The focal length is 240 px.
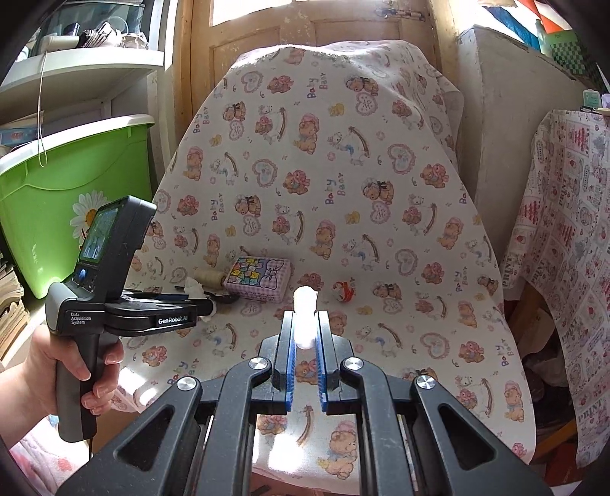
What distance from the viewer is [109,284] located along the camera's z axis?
116 mm

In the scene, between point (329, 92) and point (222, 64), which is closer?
point (329, 92)

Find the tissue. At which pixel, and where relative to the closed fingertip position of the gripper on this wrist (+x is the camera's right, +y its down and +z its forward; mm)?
(193, 284), offset (-147, 0, 151)

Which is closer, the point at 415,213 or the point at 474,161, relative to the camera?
the point at 415,213

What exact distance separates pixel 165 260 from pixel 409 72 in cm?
51.2

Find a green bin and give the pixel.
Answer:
(57, 190)

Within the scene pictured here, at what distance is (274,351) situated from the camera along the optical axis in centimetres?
9.2

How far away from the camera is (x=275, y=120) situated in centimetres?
25.0

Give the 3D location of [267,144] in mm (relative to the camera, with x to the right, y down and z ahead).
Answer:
(-47, -140, 265)

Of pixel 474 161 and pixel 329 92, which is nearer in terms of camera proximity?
pixel 329 92

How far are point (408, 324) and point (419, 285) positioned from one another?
7.5 cm

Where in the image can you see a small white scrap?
(305, 300)

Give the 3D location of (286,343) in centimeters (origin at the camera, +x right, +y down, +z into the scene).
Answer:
(-0.8, 3.6, 9.4)

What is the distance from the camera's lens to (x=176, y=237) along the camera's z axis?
0.324 metres

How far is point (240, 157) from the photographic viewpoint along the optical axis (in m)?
0.278

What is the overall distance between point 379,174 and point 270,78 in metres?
0.187

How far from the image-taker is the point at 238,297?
0.913 ft

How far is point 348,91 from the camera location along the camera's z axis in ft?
0.709

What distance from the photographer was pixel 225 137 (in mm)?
275

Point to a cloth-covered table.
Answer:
(564, 237)

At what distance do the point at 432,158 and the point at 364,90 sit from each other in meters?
0.109
